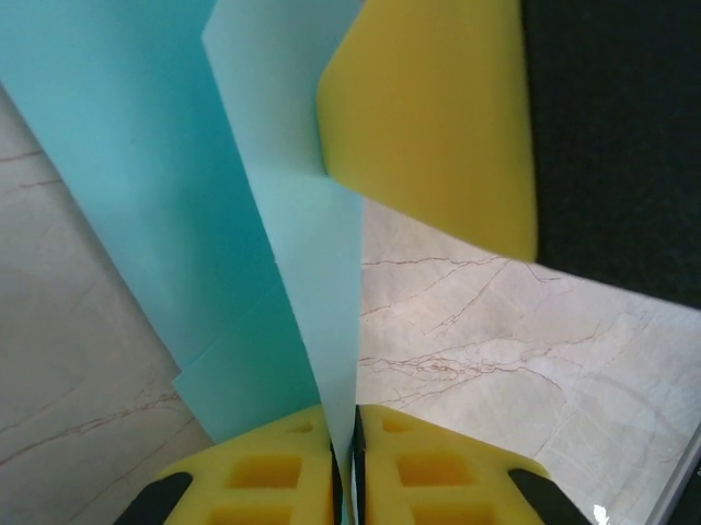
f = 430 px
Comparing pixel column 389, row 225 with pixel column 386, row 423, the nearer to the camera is pixel column 386, row 423.
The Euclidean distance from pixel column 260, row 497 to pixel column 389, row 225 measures 67 mm.
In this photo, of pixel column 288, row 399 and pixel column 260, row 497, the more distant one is pixel column 288, row 399.
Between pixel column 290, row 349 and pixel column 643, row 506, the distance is 219 mm.
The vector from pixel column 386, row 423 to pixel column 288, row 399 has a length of 22 mm.
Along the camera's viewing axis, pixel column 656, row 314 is 213 mm out.
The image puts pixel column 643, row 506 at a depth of 206 mm.
